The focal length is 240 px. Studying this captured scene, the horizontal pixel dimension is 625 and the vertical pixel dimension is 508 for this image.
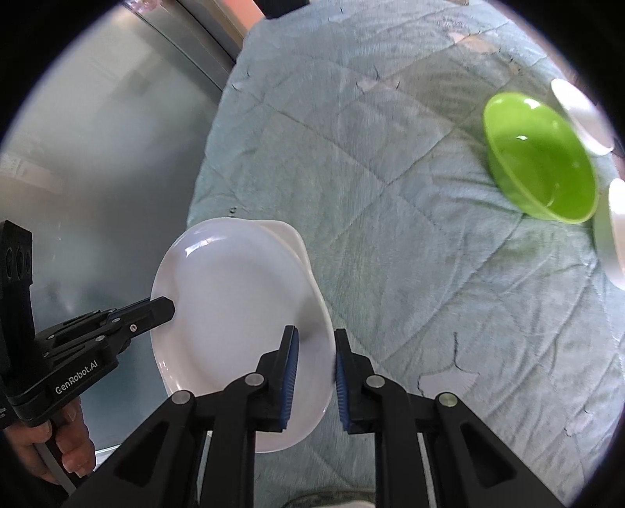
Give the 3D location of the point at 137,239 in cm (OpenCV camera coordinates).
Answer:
(-54.5, -8.8, 60.7)

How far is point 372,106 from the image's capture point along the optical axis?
211 mm

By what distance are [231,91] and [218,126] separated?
0.082m

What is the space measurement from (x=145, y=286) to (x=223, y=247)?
71.5 cm

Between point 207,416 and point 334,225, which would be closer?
point 207,416

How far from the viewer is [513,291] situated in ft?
0.467

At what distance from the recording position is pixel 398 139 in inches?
7.74

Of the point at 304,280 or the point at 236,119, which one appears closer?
the point at 304,280

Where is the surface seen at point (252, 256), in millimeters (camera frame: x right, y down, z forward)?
(-34, -6, 136)

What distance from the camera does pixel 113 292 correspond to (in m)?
0.556

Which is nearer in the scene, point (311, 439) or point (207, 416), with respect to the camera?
point (207, 416)

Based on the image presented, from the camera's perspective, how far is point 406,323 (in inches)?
6.83

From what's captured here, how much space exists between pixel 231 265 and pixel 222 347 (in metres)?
0.055

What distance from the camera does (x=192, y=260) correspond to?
0.148 metres

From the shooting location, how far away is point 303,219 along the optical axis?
21.8cm

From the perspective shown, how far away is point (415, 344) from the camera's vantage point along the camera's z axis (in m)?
0.168

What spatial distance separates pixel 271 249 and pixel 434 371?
153 millimetres
